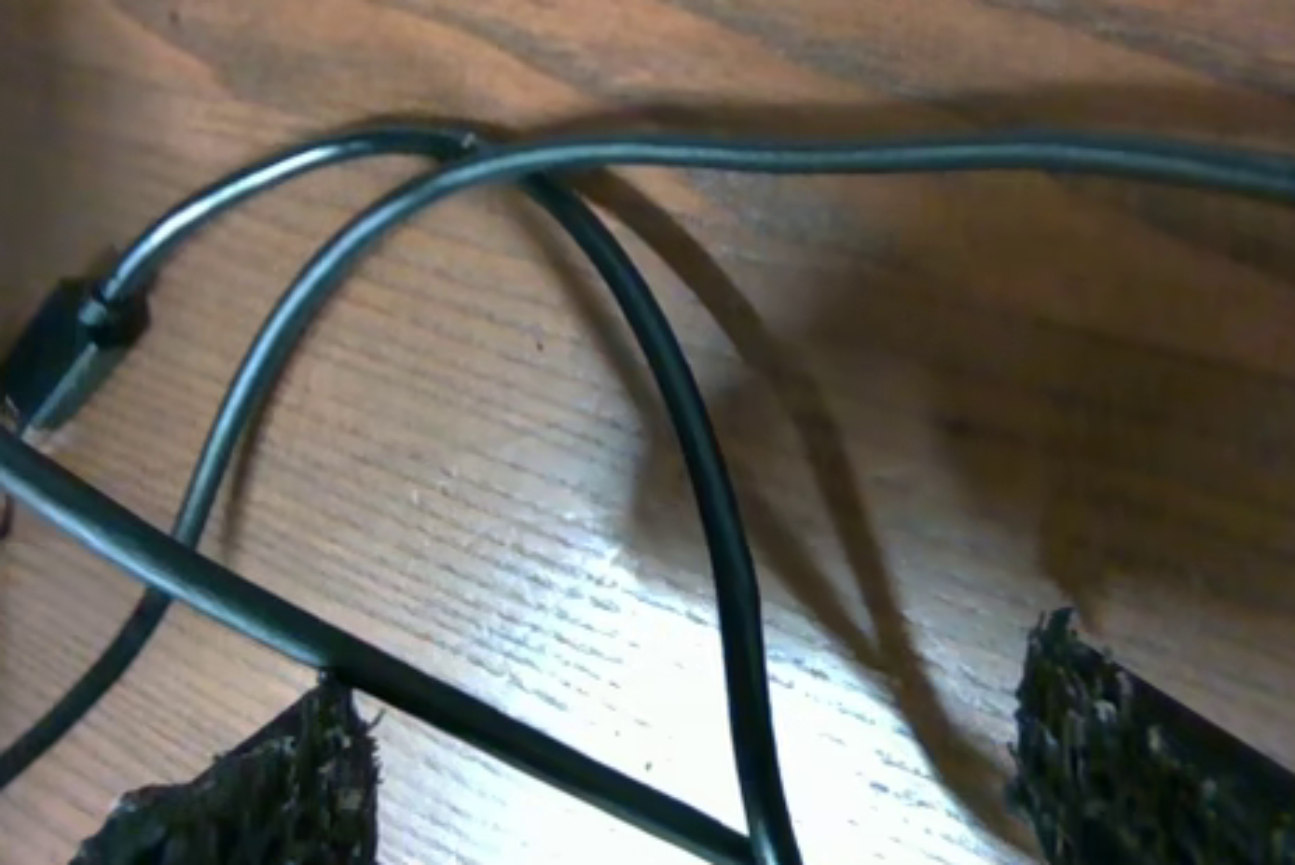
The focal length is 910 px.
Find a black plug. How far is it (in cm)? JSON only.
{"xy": [82, 331], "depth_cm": 15.4}
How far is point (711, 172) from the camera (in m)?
0.121
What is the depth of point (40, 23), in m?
0.157
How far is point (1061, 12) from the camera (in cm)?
10.5
